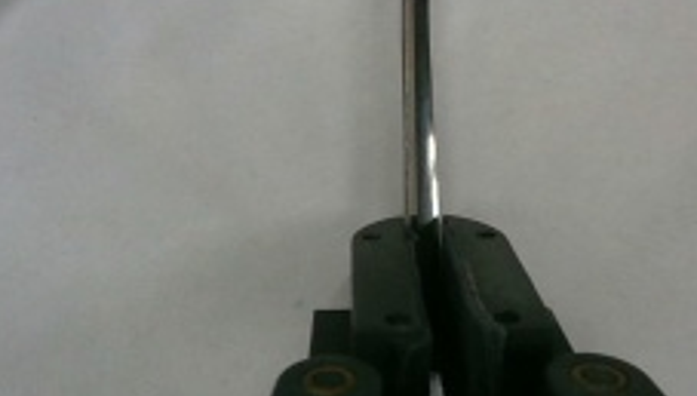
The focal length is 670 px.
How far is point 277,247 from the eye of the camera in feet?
0.36

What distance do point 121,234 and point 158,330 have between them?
0.02 m

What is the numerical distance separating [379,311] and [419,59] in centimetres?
5.4

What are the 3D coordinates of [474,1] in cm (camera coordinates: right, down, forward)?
(2.2, -3.4, 11.6)

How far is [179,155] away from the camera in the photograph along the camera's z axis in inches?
4.39

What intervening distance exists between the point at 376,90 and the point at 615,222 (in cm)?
4.8

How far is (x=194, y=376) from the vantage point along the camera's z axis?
0.11 metres

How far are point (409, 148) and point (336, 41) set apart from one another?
0.02m

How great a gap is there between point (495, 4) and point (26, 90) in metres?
0.08

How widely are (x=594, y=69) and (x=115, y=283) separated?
0.293 feet

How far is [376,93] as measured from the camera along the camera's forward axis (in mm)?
114

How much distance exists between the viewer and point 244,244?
0.11 metres

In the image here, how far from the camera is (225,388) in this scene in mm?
109

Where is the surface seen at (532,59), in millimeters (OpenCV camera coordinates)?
(32, -24, 116)

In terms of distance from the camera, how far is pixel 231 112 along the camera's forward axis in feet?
0.37

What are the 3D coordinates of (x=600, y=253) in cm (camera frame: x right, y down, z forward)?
(4.4, 1.0, 11.4)

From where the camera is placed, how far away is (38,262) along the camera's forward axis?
10.9 cm

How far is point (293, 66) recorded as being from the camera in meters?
0.11
